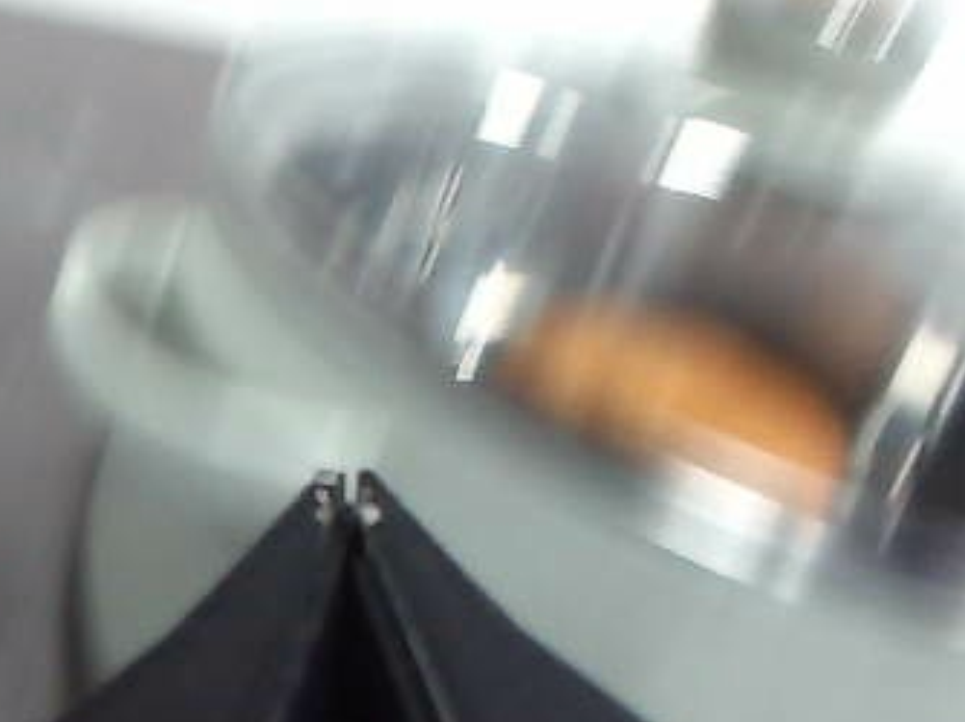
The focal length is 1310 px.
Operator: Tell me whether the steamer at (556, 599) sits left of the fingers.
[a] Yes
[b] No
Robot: b
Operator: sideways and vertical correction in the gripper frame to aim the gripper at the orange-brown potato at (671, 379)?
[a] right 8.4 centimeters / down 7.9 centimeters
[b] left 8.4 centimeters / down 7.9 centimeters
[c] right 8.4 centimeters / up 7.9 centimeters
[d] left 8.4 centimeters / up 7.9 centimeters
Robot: a
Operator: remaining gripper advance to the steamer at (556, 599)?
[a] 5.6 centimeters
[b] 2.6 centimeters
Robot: a
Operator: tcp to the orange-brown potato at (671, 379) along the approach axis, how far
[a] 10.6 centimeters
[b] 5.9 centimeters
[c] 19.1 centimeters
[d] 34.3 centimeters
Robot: c
